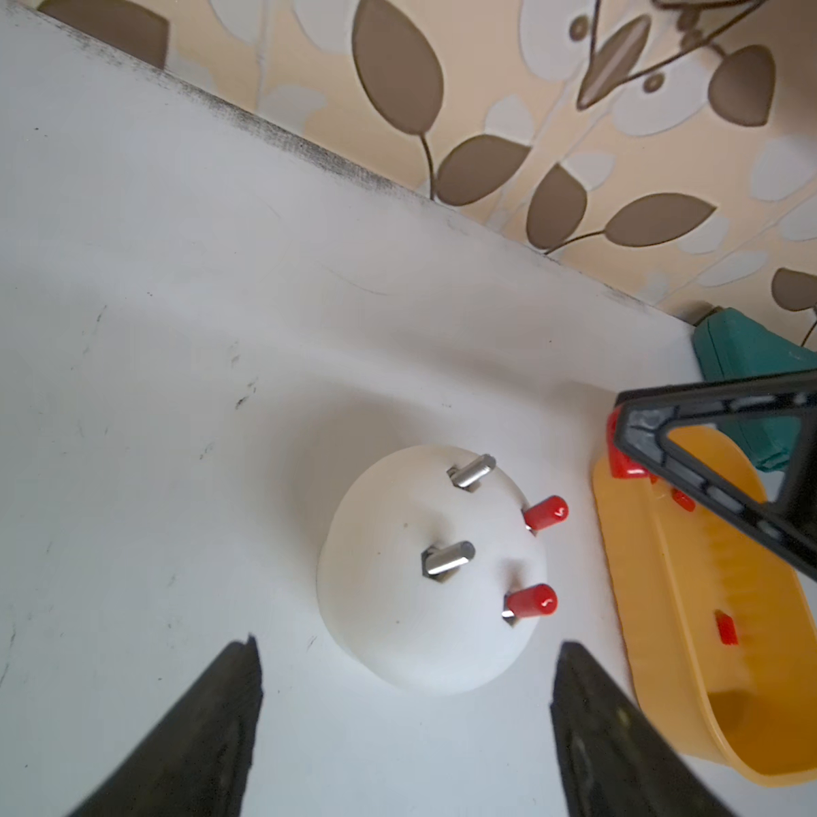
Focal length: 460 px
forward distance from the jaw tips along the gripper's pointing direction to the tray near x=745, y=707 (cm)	17.1
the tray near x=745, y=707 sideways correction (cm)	right by 28.4
